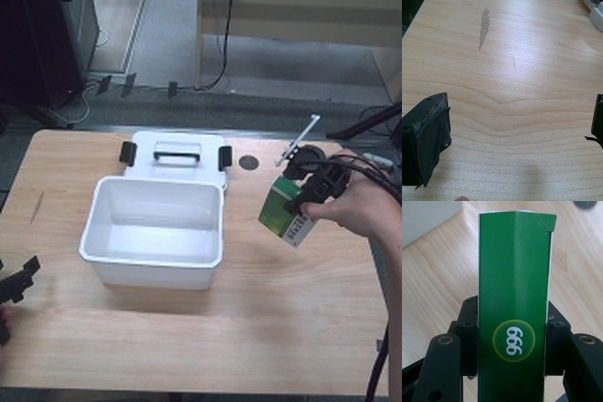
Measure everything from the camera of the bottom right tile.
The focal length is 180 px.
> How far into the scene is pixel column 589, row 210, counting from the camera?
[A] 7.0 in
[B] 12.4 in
B
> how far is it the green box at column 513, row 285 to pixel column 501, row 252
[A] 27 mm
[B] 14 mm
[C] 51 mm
B
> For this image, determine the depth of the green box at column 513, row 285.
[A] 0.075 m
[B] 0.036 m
A
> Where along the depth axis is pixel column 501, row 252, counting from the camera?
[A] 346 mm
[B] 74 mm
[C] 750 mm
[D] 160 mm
B
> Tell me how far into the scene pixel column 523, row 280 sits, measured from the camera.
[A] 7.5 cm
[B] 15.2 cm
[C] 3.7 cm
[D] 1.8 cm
A
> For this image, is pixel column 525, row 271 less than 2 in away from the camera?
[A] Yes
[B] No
B
